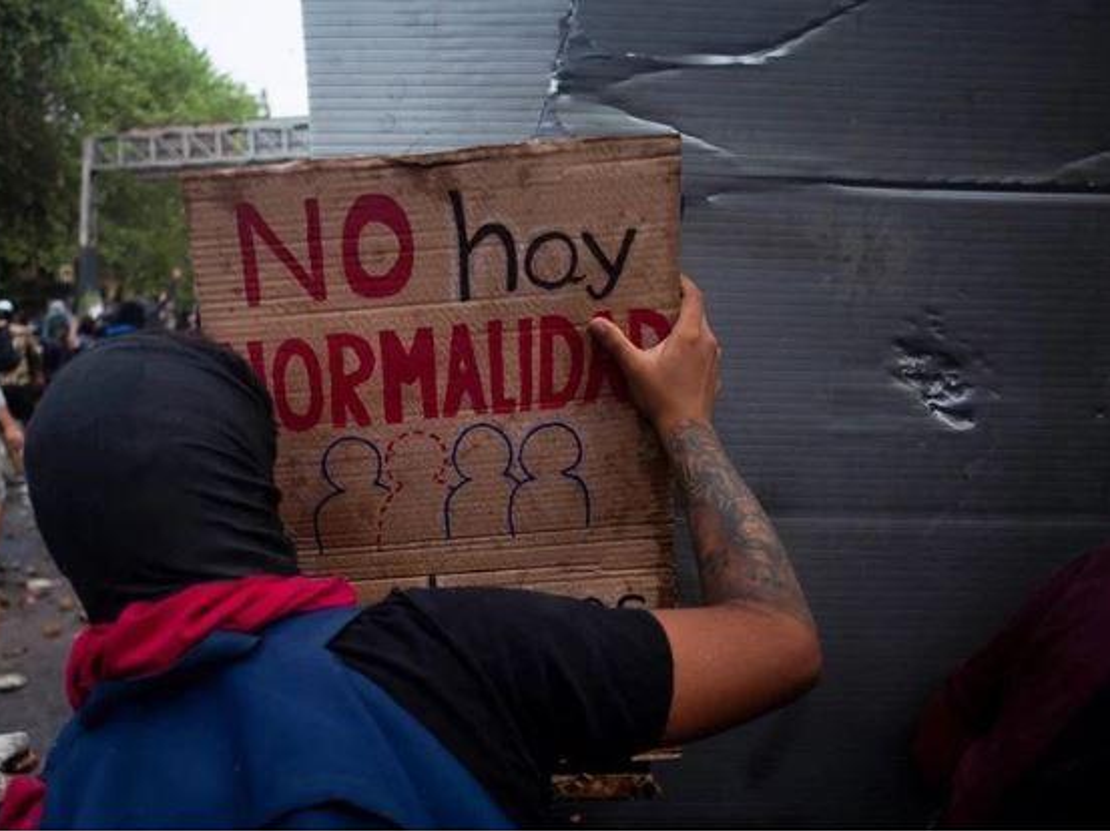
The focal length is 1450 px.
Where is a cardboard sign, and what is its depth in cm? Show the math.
Position in the image: (456, 358)
Edge pixels: (280, 165), (669, 599)
Apparent size = √((669 - 280)² + (599 - 165)²) = 583 px
Real size ≈ 55.5 cm
Distance = focal length · real size / apparent size = 1450 · 55.5 / 583 = 138.0 cm
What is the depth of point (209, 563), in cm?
113.2
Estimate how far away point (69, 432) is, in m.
1.151
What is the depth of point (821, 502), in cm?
174.6
